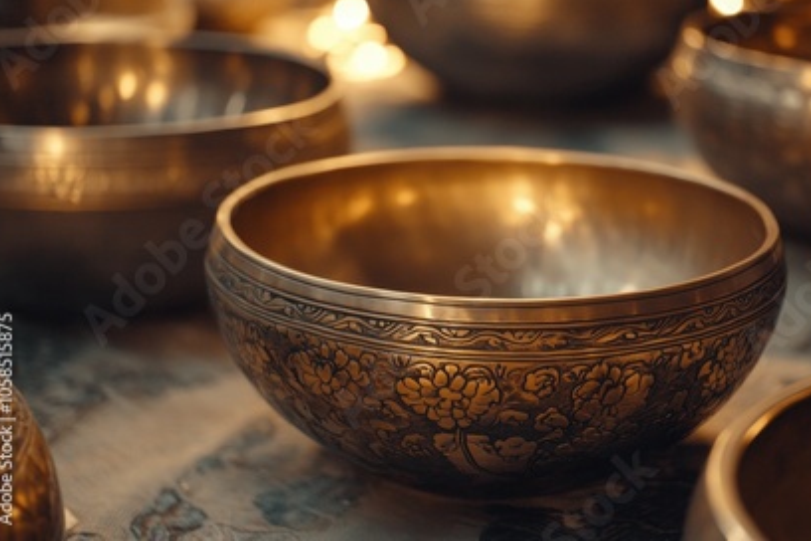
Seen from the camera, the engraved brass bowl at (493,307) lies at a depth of 60.3 cm.
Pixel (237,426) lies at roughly 70.7 cm from the camera.
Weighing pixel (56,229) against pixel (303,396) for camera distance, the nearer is pixel (303,396).
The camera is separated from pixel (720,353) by 63.0 cm.
